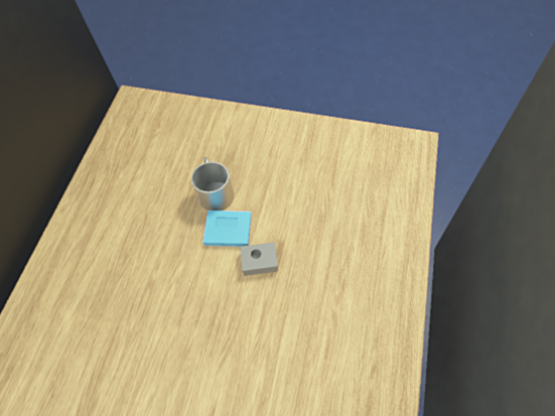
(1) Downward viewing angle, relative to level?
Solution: 59°
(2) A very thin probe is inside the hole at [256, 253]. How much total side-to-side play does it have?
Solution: 2.3 centimeters
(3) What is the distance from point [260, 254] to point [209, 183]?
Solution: 22.6 centimeters
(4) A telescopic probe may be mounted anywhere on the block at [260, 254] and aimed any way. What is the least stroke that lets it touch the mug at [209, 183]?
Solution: 11.7 centimeters
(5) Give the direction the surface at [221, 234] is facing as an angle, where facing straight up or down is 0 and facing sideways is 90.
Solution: 0°
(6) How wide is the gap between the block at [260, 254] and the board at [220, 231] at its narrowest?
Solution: 1.1 centimeters
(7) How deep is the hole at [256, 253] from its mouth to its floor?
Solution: 1.6 centimeters
